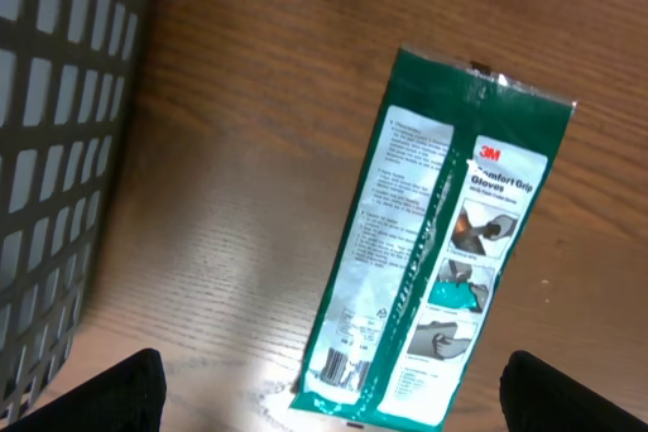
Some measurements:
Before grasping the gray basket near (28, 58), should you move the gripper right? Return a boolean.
False
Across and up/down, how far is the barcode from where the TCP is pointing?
Right by 0.011 m, down by 0.187 m.
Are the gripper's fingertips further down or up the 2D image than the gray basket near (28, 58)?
Down.
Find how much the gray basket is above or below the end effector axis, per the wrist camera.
Up by 0.062 m.
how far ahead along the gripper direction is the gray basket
0.088 m.
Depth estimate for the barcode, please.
0.341 m.
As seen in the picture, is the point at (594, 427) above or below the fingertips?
Below.
